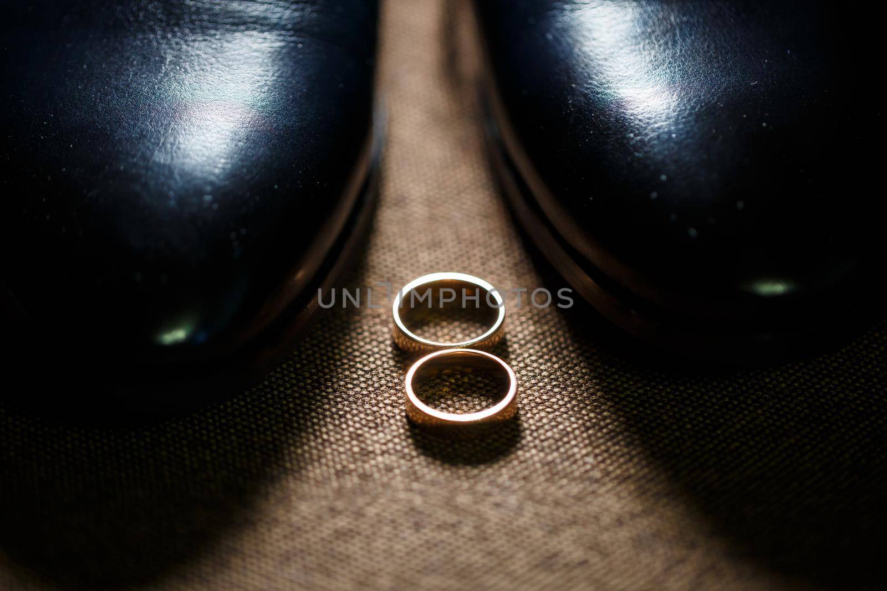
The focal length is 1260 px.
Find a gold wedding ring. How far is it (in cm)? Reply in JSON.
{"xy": [468, 366], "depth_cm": 24.6}
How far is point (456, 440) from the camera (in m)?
0.24
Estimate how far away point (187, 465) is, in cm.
23.0
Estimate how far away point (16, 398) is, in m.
0.24
